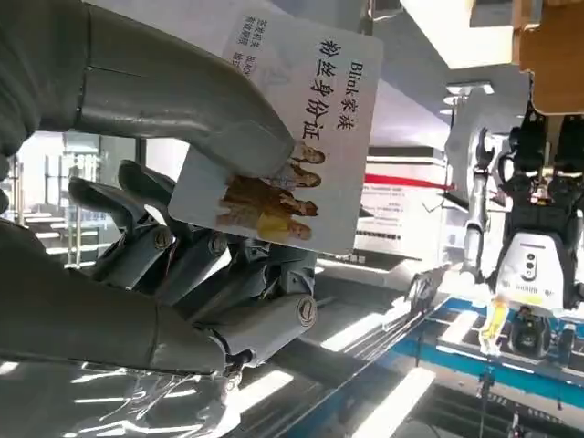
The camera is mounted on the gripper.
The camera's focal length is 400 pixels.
* **camera depth of pixel (555, 293):** 6ft
* **farther object (pixel (541, 297) | pixel (560, 72)):** pixel (541, 297)
* **lens-to-pixel (570, 209) distance:** 6ft
* **depth of pixel (493, 302):** 7ft
